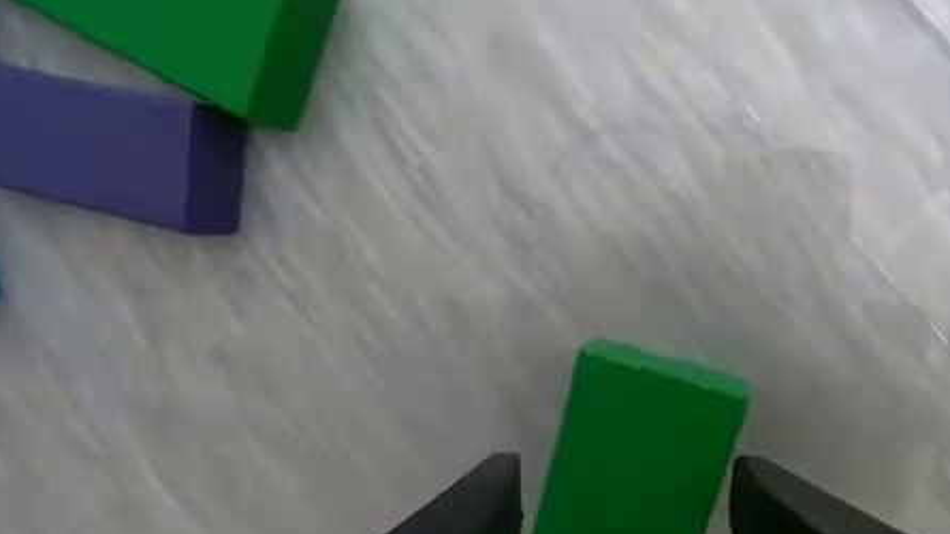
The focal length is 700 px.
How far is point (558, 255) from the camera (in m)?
0.132
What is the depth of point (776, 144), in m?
0.119
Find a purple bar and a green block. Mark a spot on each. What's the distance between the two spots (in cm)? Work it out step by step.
Purple bar: pixel (124, 152), depth: about 13.5 cm
Green block: pixel (654, 411), depth: about 11.5 cm
Difference in the image plane: about 11.2 cm
Depth difference = 13.5 - 11.5 = 2.0 cm
Straight-line distance = sqrt(difference in the image plane^2 + depth difference^2) = sqrt(11.2^2 + 2.0^2) = 11.4 cm
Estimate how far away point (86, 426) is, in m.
0.168
